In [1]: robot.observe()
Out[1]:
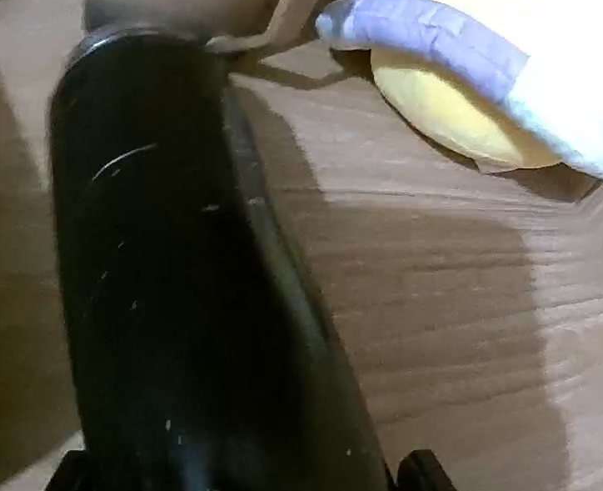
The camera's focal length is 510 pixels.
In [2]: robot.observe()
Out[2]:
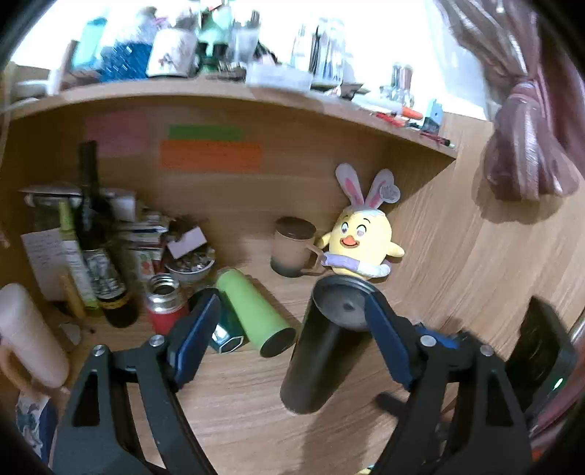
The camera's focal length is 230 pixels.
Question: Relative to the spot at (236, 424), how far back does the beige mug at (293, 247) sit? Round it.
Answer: 26 centimetres.

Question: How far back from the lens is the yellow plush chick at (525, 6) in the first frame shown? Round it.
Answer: 18 centimetres.

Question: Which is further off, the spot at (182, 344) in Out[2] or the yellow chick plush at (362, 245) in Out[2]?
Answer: The yellow chick plush at (362, 245) in Out[2].

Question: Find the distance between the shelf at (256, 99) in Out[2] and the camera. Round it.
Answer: 19 centimetres.

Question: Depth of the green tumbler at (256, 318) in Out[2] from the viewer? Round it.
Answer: 32 centimetres.

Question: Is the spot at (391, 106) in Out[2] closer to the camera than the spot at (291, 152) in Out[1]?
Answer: No.

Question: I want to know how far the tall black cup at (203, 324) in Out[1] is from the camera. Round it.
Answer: 9 centimetres.

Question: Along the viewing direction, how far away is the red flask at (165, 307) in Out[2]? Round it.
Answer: 23 centimetres.

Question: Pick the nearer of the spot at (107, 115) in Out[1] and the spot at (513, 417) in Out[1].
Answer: The spot at (107, 115) in Out[1].

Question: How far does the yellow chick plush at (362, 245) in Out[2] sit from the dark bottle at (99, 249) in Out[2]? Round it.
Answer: 49 centimetres.

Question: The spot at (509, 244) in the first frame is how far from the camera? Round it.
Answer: 25 centimetres.

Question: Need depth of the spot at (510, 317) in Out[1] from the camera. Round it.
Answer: 21 centimetres.

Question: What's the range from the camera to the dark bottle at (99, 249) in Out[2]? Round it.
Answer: 22 centimetres.

